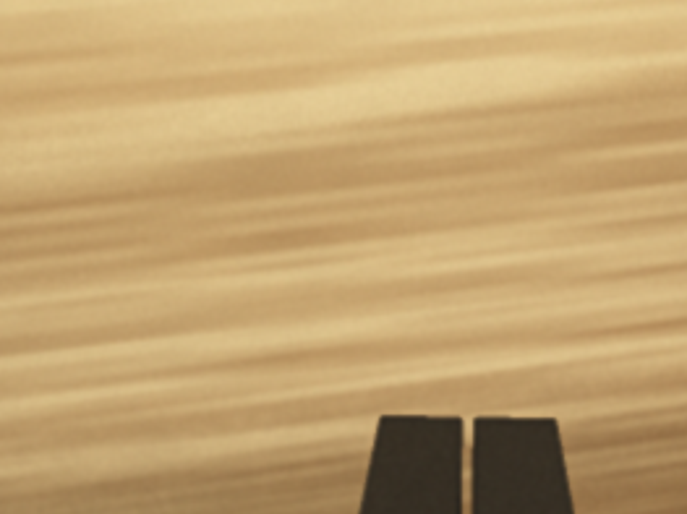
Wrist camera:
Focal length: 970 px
Q: What's the length of the vector from the bin at pixel [466, 186] to pixel [90, 241]?
A. 2.9 cm B. 5.6 cm
A: B.
Q: What's the length of the vector from pixel [71, 27] to pixel [95, 61]?
A: 0.5 cm.
Q: What's the length of the vector from pixel [30, 382] to pixel [615, 37]?
A. 10.2 cm B. 5.9 cm
A: A.
Q: What's the length of the vector from pixel [471, 233] to pixel [589, 293]?
A. 2.3 cm B. 1.3 cm
A: A.
Q: Does the bin at pixel [466, 186] sit beyond the 10 cm mark from the camera?
A. No B. Yes
A: B.
